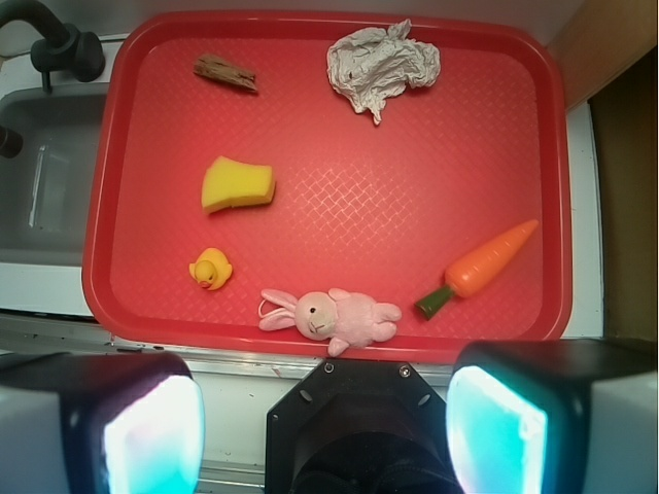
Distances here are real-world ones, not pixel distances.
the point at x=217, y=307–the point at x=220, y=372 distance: 5.5 cm
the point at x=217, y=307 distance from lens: 29.2 cm
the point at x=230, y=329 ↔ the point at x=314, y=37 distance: 27.8 cm
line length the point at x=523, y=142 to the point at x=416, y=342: 20.2 cm
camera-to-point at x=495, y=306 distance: 28.3 cm
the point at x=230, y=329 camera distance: 28.5 cm
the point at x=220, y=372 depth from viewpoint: 28.8 cm
